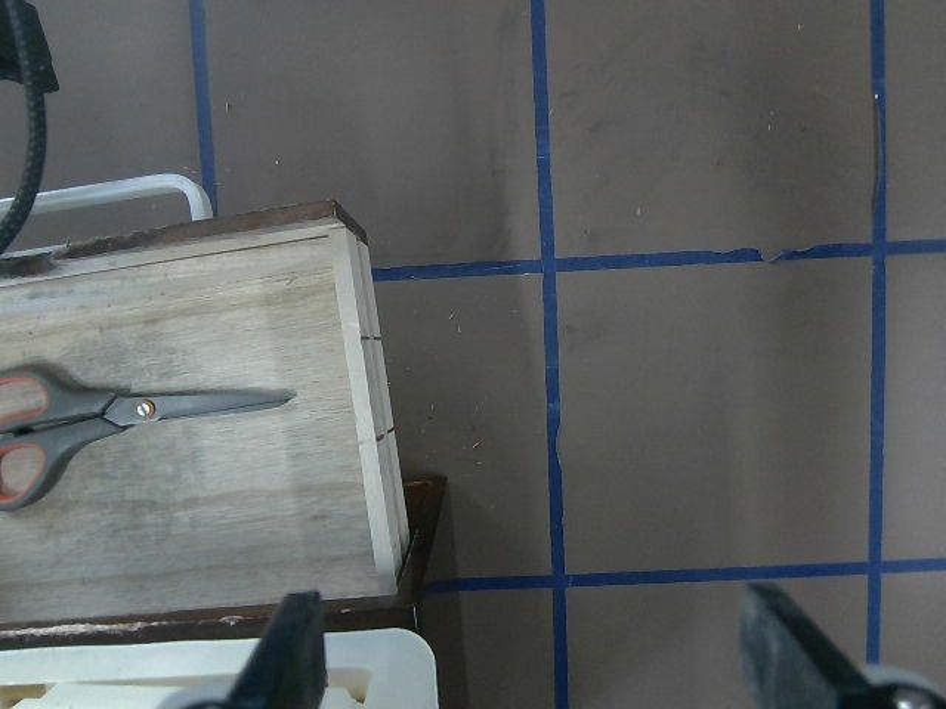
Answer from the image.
Which way should the end effector shift to line up with the handle at (34, 458), left or right?
A) left
B) right
A) left
For alignment with the scissors, is a rightward move of the end effector required?
A) Yes
B) No
B) No
What is the depth gap between the gripper fingertips and the handle at (34, 458), along the approach direction only?
A) 10.1 centimeters
B) 15.0 centimeters
C) 22.4 centimeters
D) 6.8 centimeters
C) 22.4 centimeters
Estimate how far from the lens the scissors is.
A) 58.0 centimeters
B) 88.4 centimeters
C) 134.6 centimeters
D) 38.1 centimeters
D) 38.1 centimeters
